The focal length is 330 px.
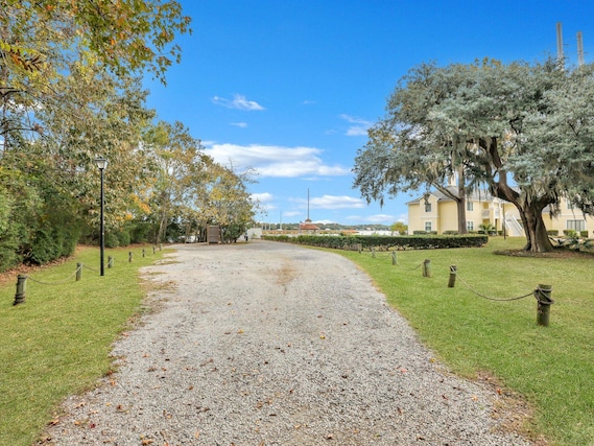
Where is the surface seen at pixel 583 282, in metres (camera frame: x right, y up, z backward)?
(8.08, -1.69, -9.34)

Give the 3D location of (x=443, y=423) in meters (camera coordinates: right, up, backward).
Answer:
(1.20, -1.65, -2.71)

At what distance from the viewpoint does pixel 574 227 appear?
32351 millimetres

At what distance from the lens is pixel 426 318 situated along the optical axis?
5.61 m

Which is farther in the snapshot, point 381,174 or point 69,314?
point 381,174

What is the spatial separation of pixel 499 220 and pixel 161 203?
120 feet

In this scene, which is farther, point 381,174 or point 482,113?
point 381,174

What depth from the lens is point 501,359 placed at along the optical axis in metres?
3.97

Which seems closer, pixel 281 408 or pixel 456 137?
pixel 281 408

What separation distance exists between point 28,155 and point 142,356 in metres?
10.3

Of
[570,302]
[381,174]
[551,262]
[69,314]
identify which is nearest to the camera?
[69,314]

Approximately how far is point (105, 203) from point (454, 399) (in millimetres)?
12824

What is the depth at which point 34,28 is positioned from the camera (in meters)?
7.96

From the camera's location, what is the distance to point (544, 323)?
5.31 m

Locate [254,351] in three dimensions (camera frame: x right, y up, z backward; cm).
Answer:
(-55, -164, -418)

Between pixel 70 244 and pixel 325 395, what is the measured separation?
15.0 meters

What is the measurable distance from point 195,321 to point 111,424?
2.77 meters

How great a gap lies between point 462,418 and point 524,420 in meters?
0.51

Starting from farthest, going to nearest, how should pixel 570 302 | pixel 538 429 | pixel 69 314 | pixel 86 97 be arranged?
pixel 86 97 → pixel 570 302 → pixel 69 314 → pixel 538 429

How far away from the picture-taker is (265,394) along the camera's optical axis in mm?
3138

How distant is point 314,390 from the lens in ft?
10.6

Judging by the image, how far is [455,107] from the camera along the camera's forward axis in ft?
44.2

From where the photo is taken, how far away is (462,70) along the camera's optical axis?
14.9 meters
